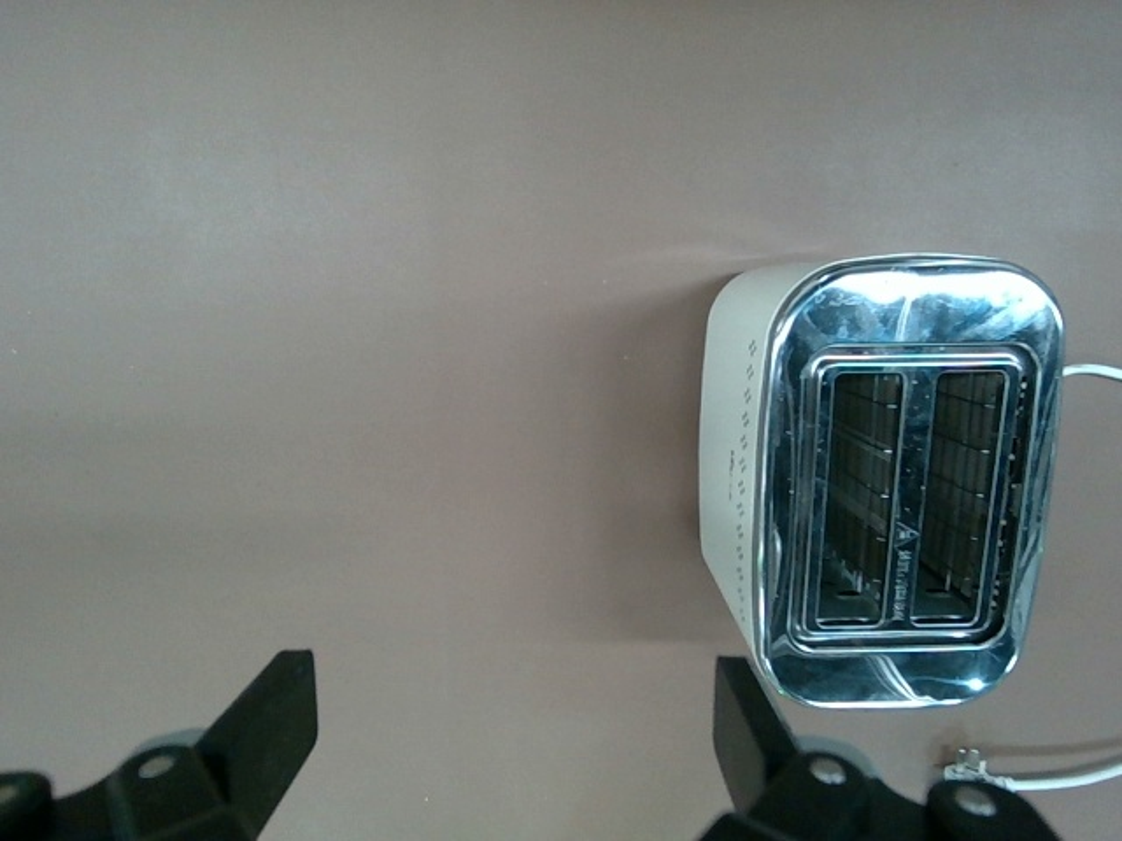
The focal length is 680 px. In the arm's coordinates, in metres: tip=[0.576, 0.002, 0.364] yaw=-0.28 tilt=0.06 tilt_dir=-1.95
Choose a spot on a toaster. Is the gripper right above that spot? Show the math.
Toaster: at (882, 389)
Spot straight below the gripper: (549, 417)
Gap right in the image ≈ 0.179 m
Gap up in the image ≈ 0.041 m
Image right, in the arm's axes = (cos(yaw), sin(yaw)) = (cos(-0.28), sin(-0.28)) = (0.961, -0.276)
Image up, in the arm's axes = (-sin(yaw), cos(yaw)) = (0.276, 0.961)
Move = gap right × image right + gap up × image up = 0.179 × (0.961, -0.276) + 0.041 × (0.276, 0.961) = (0.183, -0.010) m
Target = tip + move = (0.576, 0.002) + (0.183, -0.010) = (0.759, -0.008) m
Distance to move = √(0.183² + (-0.010)²) = 0.183 m
Lined up (within 0.02 m)? 0.183 ≥ 0.02, so no
